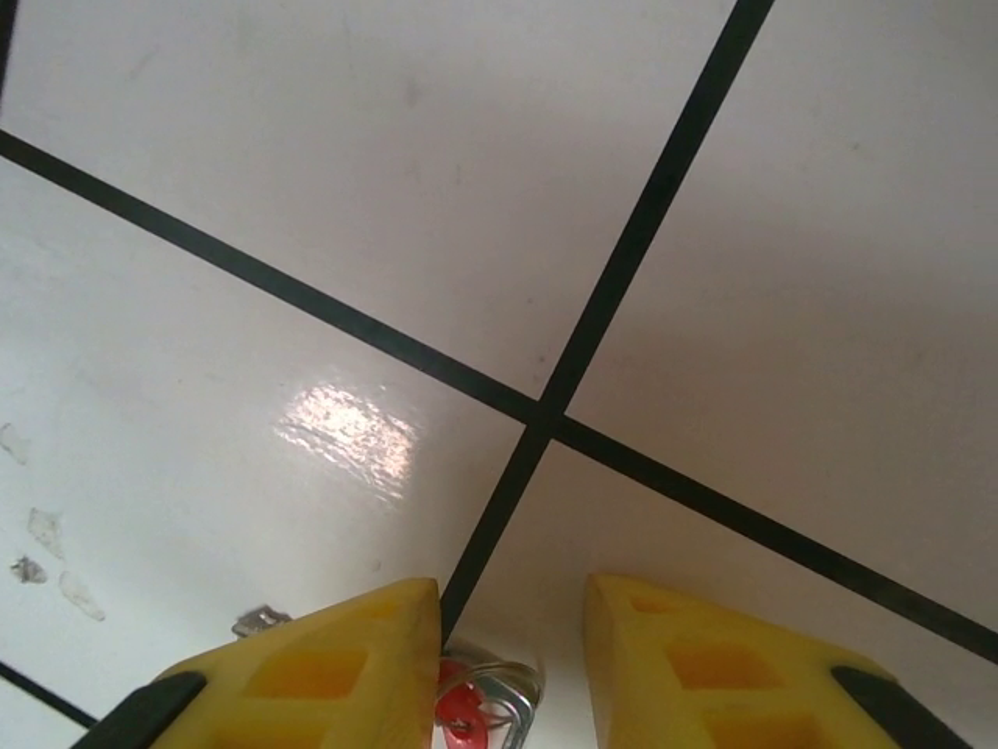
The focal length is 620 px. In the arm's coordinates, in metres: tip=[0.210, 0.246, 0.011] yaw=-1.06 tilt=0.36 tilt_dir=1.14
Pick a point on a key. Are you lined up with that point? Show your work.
Key: at (487, 707)
Where the gripper would land: (515, 601)
Error right in the image ≈ -0.005 m
Error up in the image ≈ -0.020 m
Image right, in the arm's axes = (cos(yaw), sin(yaw)) = (cos(-1.06), sin(-1.06)) = (0.489, -0.872)
Image up, in the arm's axes = (-sin(yaw), cos(yaw)) = (0.872, 0.489)
Move = error right × image right + error up × image up = -0.005 × (0.489, -0.872) + (-0.020) × (0.872, 0.489) = (-0.020, -0.005) m
New position = tip + move = (0.210, 0.246) + (-0.020, -0.005) = (0.190, 0.241) m
Distance to move = √((-0.020)² + (-0.005)²) = 0.021 m
Lined up (within 0.02 m)? 0.021 ≥ 0.02, so no
